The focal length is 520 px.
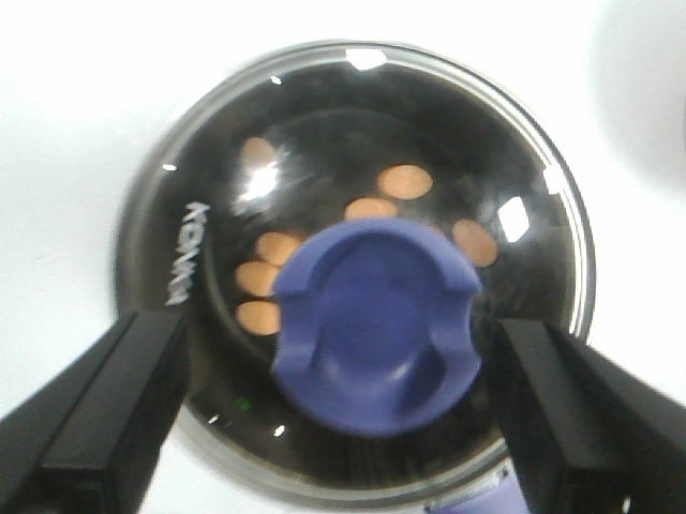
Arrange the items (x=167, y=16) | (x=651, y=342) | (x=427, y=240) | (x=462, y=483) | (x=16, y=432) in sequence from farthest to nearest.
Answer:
(x=651, y=342)
(x=167, y=16)
(x=462, y=483)
(x=427, y=240)
(x=16, y=432)

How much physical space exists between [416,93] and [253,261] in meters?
0.114

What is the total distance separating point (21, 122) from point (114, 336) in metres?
0.213

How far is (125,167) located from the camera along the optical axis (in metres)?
0.262

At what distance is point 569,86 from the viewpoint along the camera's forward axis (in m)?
0.268

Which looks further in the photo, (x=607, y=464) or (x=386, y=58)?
(x=386, y=58)

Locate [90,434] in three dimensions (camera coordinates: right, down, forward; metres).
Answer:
(-0.034, 0.027, 0.071)

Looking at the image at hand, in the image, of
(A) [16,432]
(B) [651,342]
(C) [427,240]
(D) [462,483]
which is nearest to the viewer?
(A) [16,432]

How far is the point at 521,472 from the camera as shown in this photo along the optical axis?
90 millimetres

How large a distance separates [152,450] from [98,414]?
0.046ft

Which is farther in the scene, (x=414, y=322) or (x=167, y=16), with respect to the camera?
(x=167, y=16)

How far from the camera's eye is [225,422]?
0.669 ft

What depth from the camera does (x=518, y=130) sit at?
0.221 meters

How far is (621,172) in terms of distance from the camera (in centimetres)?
27.7

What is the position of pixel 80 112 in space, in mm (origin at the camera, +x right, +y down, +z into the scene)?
(-128, -58, 258)

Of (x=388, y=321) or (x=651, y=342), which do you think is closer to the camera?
(x=388, y=321)

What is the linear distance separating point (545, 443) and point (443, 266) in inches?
2.37

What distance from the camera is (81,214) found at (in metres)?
0.264

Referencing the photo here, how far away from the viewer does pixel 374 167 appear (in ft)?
0.861

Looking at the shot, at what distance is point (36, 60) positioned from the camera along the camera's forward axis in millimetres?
253

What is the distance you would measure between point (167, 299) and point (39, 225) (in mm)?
88

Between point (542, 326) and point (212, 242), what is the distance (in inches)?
7.58

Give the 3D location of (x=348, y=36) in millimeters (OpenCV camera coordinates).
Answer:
(2, -97, 260)
